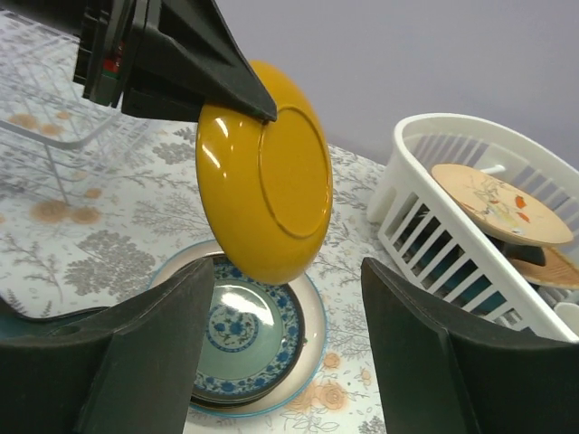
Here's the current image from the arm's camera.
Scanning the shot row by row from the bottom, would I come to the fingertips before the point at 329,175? Yes.
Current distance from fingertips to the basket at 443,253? 34.5 cm.
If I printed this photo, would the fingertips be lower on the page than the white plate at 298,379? No.
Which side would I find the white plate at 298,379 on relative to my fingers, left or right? Right.
